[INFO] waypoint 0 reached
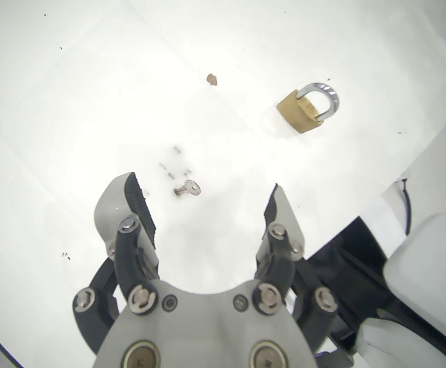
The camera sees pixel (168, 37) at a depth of 0.177 meters.
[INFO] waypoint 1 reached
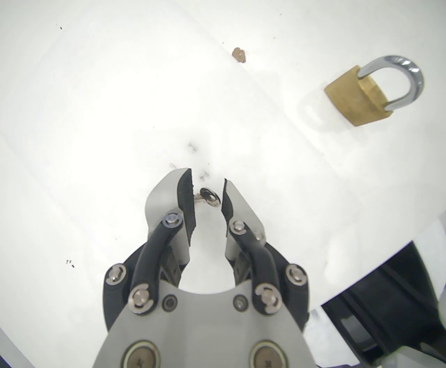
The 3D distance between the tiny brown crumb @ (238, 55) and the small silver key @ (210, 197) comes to 0.125 meters.
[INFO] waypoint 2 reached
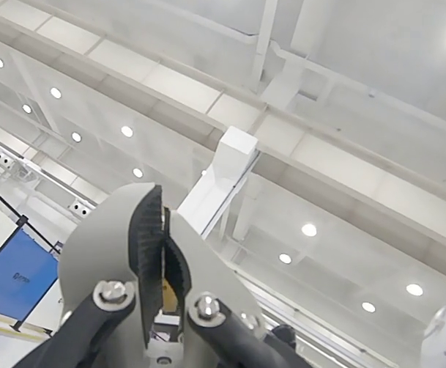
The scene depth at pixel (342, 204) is 8.075 meters.
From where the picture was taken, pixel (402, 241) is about 7.813 meters away.
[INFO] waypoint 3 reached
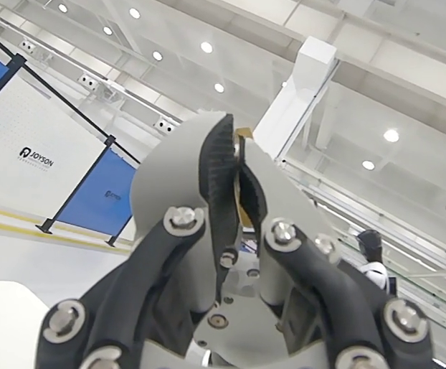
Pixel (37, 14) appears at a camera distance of 9.181 meters.
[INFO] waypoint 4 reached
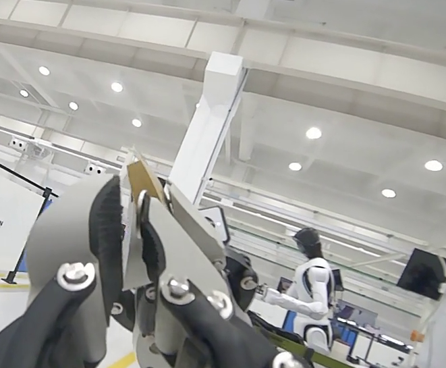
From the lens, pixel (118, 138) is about 8.461 meters away.
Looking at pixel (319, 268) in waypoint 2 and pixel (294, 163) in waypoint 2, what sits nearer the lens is pixel (294, 163) in waypoint 2.
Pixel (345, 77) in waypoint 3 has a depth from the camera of 7.427 meters.
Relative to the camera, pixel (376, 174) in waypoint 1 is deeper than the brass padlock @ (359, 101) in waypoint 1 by 0.029 meters.
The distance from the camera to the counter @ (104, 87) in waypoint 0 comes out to 0.172 meters.
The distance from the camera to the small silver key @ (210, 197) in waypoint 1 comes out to 0.143 meters.
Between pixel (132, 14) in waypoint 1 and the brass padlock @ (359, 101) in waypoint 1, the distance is 0.203 meters.
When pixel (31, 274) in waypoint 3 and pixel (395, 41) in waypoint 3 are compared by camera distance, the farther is pixel (395, 41) in waypoint 3.
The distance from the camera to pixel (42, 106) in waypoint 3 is 2.677 meters.
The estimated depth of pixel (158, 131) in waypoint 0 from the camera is 0.181 meters.
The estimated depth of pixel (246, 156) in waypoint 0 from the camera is 0.192 meters.
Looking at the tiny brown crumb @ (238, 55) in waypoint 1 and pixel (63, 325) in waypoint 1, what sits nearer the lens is the tiny brown crumb @ (238, 55) in waypoint 1.
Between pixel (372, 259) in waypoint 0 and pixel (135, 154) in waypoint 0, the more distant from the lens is pixel (372, 259) in waypoint 0.
